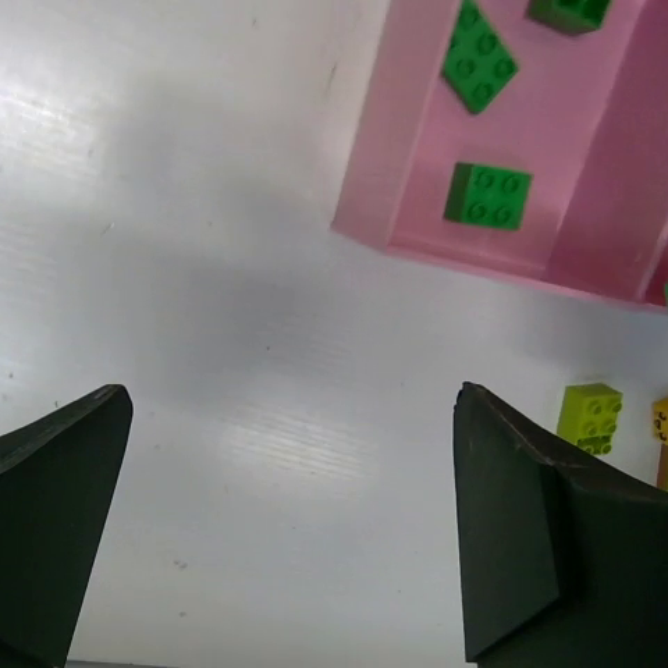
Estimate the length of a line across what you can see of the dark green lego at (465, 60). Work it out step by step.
Real span ≈ 3.3 cm
Edges: (444, 75), (498, 38)
Span in pixels = √((498 − 444)² + (75 − 38)²) = 65 px
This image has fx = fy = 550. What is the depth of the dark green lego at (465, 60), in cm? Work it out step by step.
Distance = focal length × real span / span in pixels = 550 × 3.3 / 65 = 27.9 cm
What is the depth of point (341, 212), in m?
0.29
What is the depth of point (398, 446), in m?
0.36
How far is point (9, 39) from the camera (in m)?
0.23
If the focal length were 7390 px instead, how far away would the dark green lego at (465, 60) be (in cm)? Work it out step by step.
Distance = focal length × real span / span in pixels = 7390 × 3.3 / 65 = 375.2 cm
